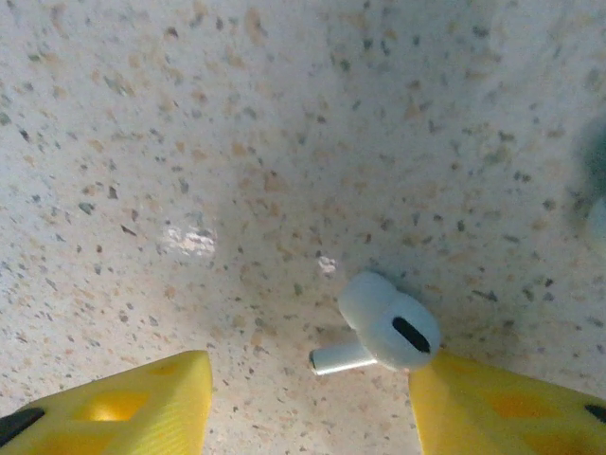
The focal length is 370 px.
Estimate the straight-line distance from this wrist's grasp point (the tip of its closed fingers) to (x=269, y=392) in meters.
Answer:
0.02

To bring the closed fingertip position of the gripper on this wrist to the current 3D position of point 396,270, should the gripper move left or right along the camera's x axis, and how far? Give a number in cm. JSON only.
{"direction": "right", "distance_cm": 1.9}

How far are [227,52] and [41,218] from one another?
69 mm

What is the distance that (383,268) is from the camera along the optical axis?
8.2 centimetres

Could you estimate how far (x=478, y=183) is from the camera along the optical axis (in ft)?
0.23

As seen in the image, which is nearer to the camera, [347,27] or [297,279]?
[347,27]

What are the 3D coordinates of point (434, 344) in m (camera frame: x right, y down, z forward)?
(0.026, 0.023, 0.075)

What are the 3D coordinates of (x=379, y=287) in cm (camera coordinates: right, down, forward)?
(1.6, 1.2, 8.0)

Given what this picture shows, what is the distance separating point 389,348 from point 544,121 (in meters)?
0.05

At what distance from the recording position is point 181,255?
0.09 m

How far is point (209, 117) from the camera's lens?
2.96 inches

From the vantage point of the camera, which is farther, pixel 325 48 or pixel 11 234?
pixel 11 234

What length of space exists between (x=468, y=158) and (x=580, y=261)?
0.101 feet

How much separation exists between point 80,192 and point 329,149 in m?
0.06

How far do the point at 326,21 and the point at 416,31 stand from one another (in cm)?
1.5

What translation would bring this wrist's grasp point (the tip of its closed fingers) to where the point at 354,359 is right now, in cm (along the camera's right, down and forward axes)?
(1.1, -0.2, 0.0)

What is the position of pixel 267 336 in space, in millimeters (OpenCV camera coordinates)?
(-10, 28, 98)

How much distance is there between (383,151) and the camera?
2.78 inches

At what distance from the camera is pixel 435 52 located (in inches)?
2.43

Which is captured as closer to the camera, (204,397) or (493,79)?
(493,79)

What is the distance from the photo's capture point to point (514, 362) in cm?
8.5

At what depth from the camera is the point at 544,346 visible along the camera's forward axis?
8.1 centimetres

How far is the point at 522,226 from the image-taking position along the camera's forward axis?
0.07 m

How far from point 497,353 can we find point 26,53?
4.83 inches

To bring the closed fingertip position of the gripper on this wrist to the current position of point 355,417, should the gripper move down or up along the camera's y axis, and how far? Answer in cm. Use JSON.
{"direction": "down", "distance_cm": 1.8}
